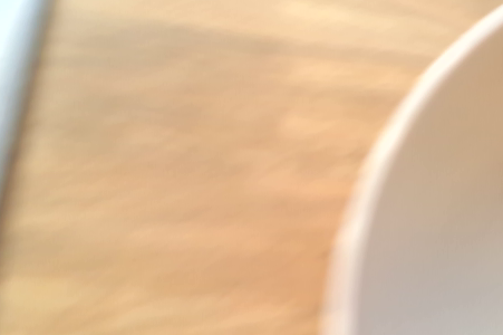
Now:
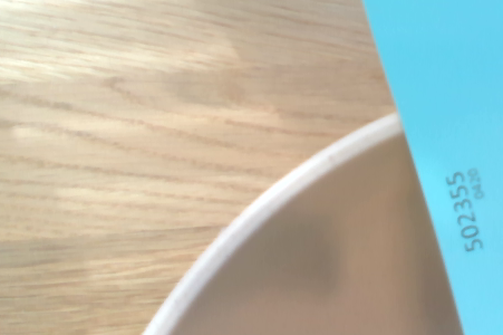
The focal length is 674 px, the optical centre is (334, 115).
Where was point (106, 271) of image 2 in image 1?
[309, 69]
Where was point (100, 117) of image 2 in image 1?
out of view
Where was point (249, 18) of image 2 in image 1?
out of view
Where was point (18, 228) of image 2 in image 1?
[248, 22]
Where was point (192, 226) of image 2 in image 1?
[378, 49]
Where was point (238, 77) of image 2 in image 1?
out of view
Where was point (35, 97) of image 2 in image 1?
out of view
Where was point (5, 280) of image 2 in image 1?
[233, 59]
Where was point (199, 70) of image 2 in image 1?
out of view
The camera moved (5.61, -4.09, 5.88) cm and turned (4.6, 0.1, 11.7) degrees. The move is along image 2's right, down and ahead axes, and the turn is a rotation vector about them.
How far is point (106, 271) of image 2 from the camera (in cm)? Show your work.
Match in image 1: (309, 69)
Lens distortion: small
With the camera's turn undone = (309, 69) rotated by (-4.6, -0.1, -11.7) degrees = (305, 129)
Parallax in x = 305 - 106 = 199 px
Pixels from centre = 305 - 334 = -29 px
Depth = (focal length * move right - pixels from centre * move ahead) / parallax = (674 * 5.61 - (-29) * 5.88) / 199 = (3781.14 - (-170.52)) / 199 = 3951.66 / 199 = 19.9 cm
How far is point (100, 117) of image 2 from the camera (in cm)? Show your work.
Match in image 1: out of view, so can't triangulate
Depth ~ 21.1 cm
